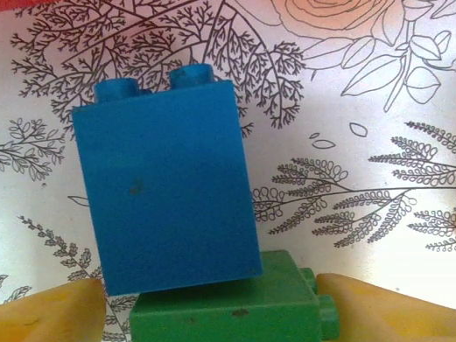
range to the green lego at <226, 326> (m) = 0.07
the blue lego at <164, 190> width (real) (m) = 0.03
